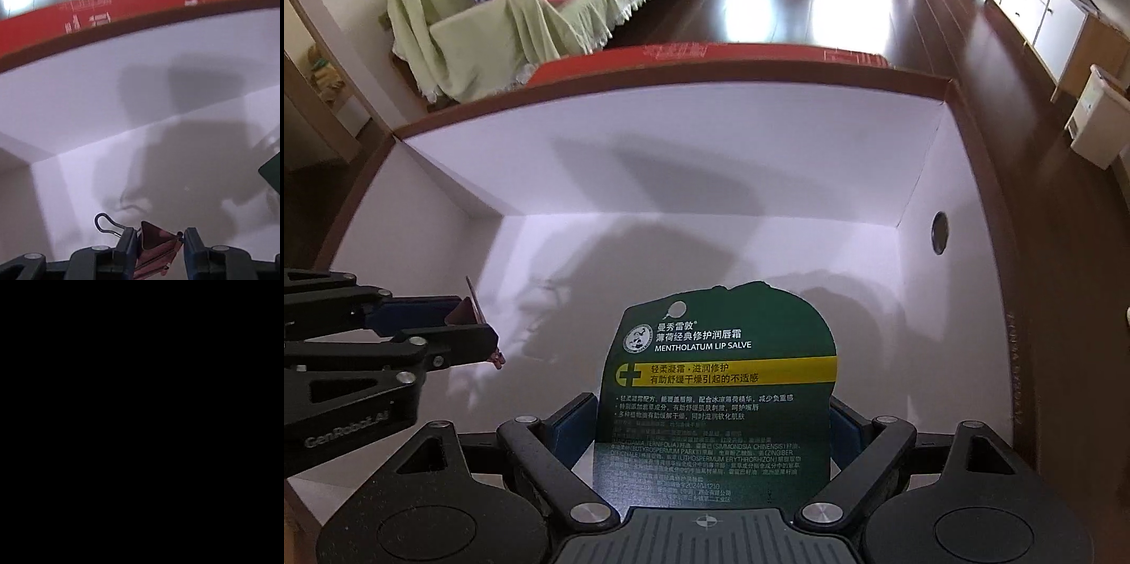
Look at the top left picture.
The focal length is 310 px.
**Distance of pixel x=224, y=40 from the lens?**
Roughly 8.3 in

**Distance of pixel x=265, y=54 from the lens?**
Roughly 9.5 in

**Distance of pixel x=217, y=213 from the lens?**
Roughly 8.9 in

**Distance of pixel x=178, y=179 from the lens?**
Roughly 9.5 in

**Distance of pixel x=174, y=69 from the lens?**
Roughly 8.7 in

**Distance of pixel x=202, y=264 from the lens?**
Roughly 3.9 in

